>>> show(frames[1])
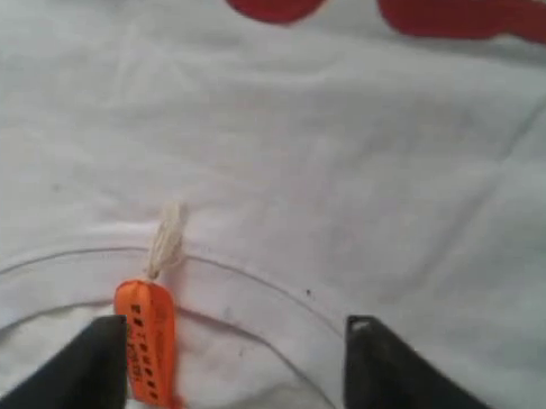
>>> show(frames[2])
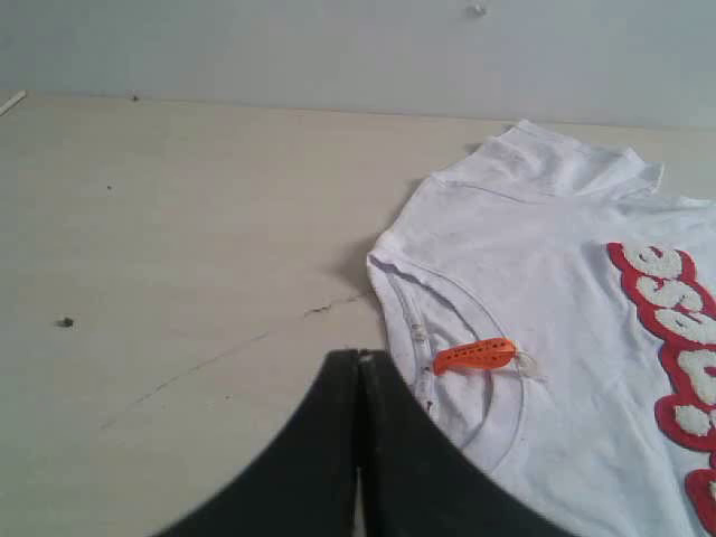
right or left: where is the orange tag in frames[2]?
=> right
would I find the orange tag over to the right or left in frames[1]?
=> left
